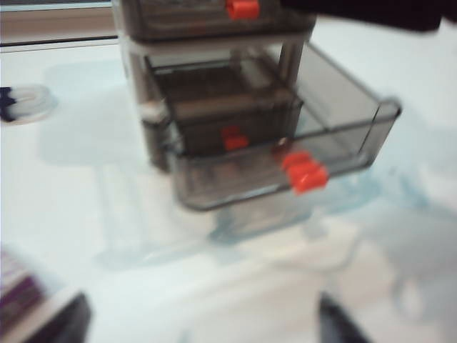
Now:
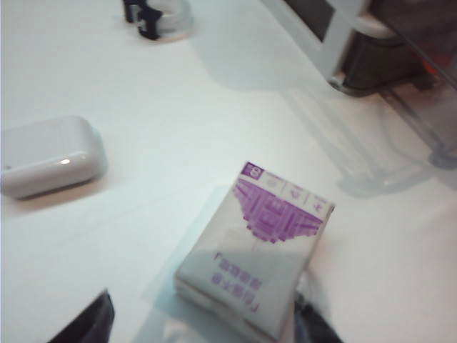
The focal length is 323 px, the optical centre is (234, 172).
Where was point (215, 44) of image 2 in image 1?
[61, 126]
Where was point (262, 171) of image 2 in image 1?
out of view
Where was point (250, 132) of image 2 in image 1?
[41, 202]
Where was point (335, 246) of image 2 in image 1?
hidden
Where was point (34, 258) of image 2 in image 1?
out of view
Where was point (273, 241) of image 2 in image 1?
out of view
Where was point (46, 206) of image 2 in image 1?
out of view
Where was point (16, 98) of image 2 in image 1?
out of view
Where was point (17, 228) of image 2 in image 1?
out of view
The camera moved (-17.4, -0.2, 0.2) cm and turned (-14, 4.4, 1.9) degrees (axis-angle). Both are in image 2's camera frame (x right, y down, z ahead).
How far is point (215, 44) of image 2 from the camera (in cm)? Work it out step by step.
In image 1: (61, 126)
Lens distortion: small
Corrected for the turn = (61, 126) rotated by (14, -4.4, -1.9) degrees = (11, 43)
Parallax in x = 11 - 215 = -204 px
Pixels from centre = 11 - 234 = -223 px
Depth = (focal length * move right - pixels from centre * move ahead) / parallax = (323 * (-17.4) - (-223) * 0.2) / (-204) = (-5620.2 - (-44.6)) / (-204) = -5575.6 / (-204) = 27.3 cm
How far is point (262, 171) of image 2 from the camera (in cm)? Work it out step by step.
In image 1: out of view, so can't triangulate
Estimated depth ~ 17.7 cm
